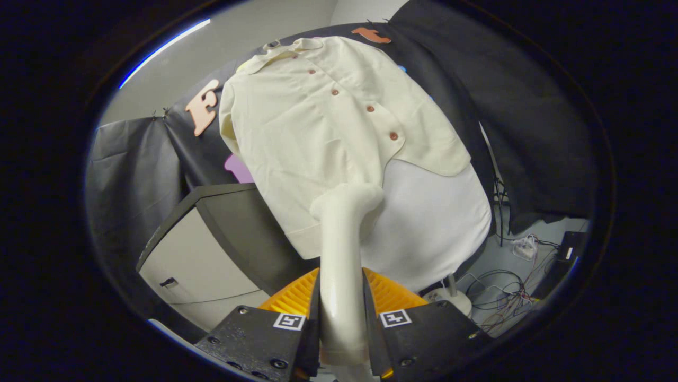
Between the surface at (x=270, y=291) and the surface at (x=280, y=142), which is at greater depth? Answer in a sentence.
Of the surface at (x=270, y=291) and the surface at (x=280, y=142), the one with the larger depth is the surface at (x=280, y=142).
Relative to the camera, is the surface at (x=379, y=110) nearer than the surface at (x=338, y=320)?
no
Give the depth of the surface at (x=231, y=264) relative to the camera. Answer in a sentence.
The surface at (x=231, y=264) has a depth from the camera of 17.0cm.
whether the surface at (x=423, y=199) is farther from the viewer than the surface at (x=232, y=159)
no
